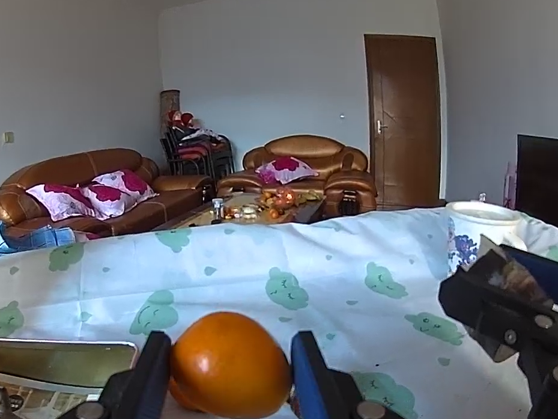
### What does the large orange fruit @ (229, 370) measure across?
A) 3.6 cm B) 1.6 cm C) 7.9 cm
A

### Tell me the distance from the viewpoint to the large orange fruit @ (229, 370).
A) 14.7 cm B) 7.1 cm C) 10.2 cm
C

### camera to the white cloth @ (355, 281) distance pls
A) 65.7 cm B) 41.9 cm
B

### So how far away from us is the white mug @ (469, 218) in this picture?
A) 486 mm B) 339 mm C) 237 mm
B

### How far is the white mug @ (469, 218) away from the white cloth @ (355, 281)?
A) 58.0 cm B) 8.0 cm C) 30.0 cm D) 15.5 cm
D

